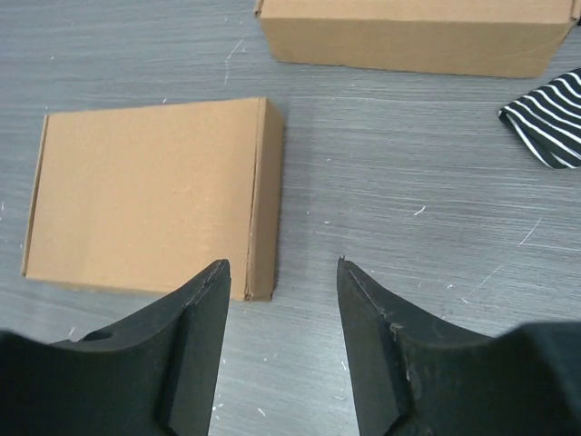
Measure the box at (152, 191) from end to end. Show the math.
Physical size ≈ 26.8 cm
Edge pixels: (35, 184), (279, 200)
Size in pixels = sqrt((279 - 35)^2 + (200 - 184)^2) = 245 px
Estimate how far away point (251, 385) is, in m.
0.355
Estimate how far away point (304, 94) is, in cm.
38.0
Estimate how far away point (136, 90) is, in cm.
44.0
